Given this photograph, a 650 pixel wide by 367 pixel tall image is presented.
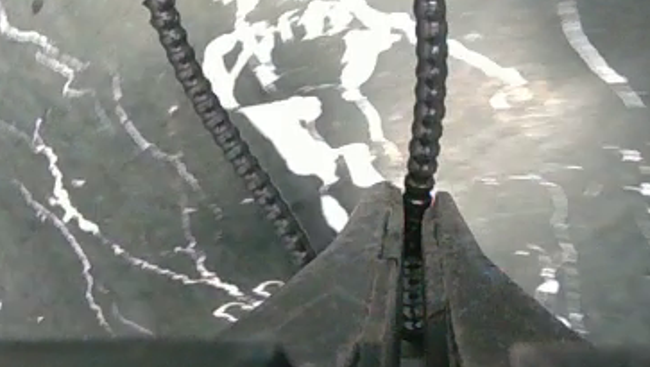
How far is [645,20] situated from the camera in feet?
0.735

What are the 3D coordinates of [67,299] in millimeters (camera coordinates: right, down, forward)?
(-71, 32, 232)

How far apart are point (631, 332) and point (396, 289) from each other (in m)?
0.176

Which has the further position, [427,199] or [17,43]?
[17,43]

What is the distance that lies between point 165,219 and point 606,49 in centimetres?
13.9

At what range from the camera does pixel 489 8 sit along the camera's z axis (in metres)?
0.221

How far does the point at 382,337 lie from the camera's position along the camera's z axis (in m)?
0.082

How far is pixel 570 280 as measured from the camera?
0.791 ft

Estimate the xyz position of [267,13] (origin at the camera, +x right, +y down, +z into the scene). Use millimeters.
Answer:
(-15, -48, 218)

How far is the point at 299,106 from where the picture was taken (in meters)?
0.224

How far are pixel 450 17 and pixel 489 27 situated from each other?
0.041 ft

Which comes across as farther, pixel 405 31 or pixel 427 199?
pixel 405 31

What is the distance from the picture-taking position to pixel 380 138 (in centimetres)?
22.7

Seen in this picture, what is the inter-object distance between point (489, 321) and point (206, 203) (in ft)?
0.508

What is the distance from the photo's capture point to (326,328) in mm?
82

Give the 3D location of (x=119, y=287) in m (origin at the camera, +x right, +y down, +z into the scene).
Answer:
(-0.057, 0.029, 0.232)

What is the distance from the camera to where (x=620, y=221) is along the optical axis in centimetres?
23.8

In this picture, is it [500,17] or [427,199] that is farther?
[500,17]

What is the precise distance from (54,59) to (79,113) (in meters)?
0.016

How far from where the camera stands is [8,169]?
223 millimetres

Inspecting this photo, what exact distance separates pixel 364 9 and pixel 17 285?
12.4 centimetres
